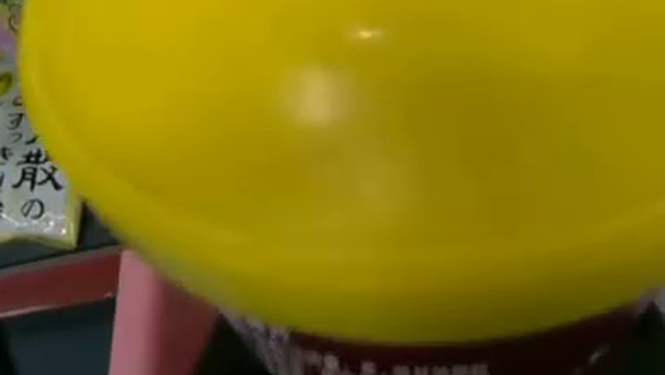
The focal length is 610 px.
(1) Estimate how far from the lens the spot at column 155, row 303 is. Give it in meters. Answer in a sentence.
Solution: The camera sees the spot at column 155, row 303 at a depth of 0.152 meters.
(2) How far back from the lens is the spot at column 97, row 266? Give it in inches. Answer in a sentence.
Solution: Seen from the camera, the spot at column 97, row 266 lies at a depth of 18.2 inches.
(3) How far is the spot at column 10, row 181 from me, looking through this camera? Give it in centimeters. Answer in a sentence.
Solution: The spot at column 10, row 181 appears at a camera distance of 48.2 centimeters.
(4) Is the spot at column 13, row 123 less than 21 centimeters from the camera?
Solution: no
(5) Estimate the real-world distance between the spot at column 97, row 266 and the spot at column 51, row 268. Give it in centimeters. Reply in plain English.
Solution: Straight-line distance, the spot at column 97, row 266 to the spot at column 51, row 268: 3.6 centimeters.
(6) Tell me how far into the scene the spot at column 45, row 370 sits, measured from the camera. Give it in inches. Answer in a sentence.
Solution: The spot at column 45, row 370 has a depth from the camera of 36.6 inches.
